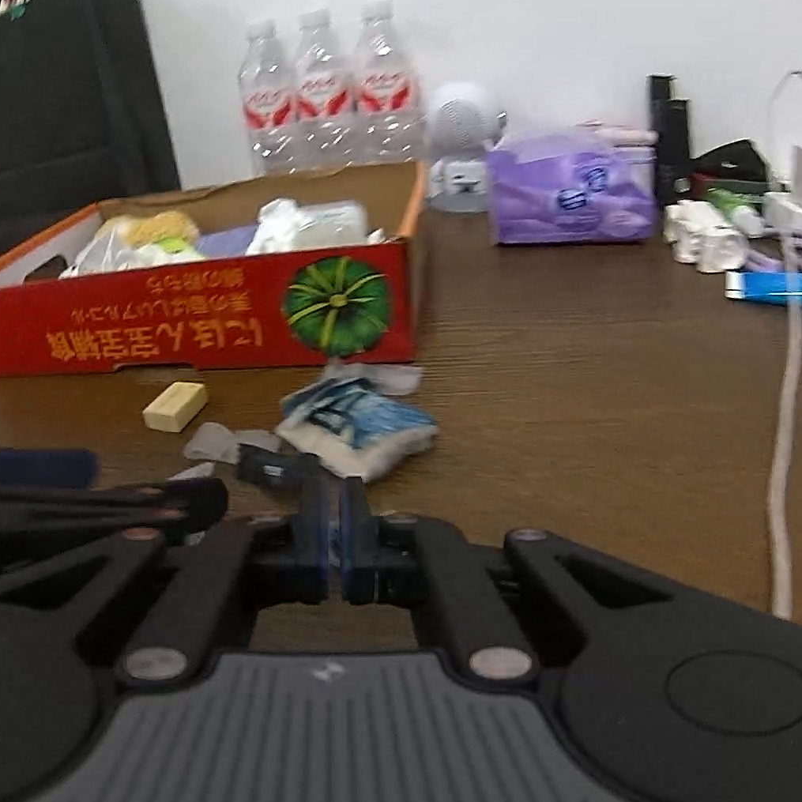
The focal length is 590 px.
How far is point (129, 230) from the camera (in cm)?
49.2
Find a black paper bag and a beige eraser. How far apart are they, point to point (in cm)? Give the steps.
Black paper bag: at (54, 99), depth ≈ 55.6 cm
Beige eraser: at (174, 405), depth ≈ 29.8 cm
Difference in the image plane ≈ 37.9 cm
Depth difference = 55.6 − 29.8 = 25.8 cm
Total distance = √(difference in the image plane² + depth difference²) = √(37.9² + 25.8²) = 45.8 cm
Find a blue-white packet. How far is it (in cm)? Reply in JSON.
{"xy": [358, 423], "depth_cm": 25.1}
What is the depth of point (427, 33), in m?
0.559
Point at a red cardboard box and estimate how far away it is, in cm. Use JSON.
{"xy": [188, 321], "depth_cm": 33.0}
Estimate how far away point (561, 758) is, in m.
0.040
